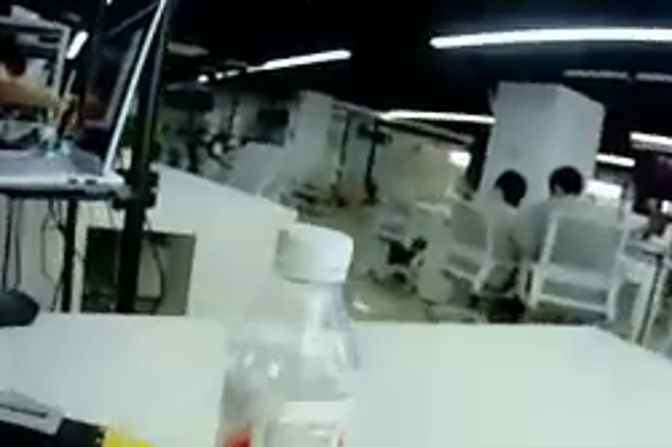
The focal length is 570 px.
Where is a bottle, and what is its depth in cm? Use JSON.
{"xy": [287, 397], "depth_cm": 22.8}
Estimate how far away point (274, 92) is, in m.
5.024
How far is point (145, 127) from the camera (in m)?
0.859
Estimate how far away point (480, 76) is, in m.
4.951
